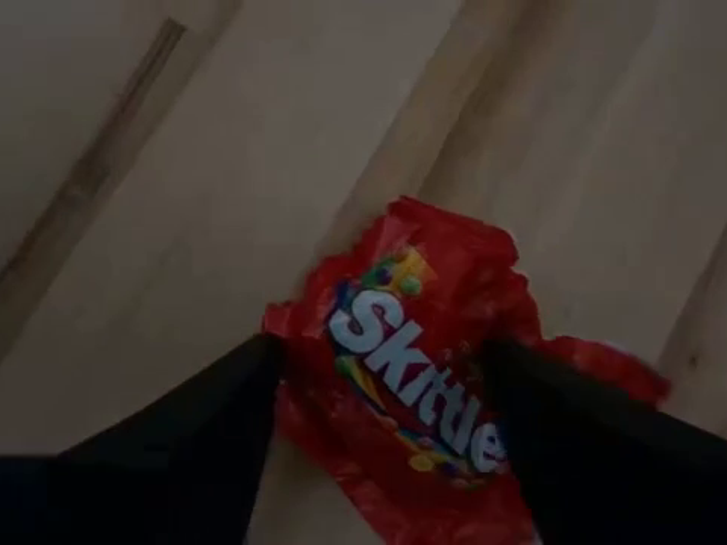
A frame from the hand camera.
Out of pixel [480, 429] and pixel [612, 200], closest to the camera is pixel [480, 429].
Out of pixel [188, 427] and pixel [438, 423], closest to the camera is pixel [188, 427].
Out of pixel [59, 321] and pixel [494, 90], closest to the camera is pixel [59, 321].
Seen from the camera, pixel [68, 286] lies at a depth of 0.10 m.
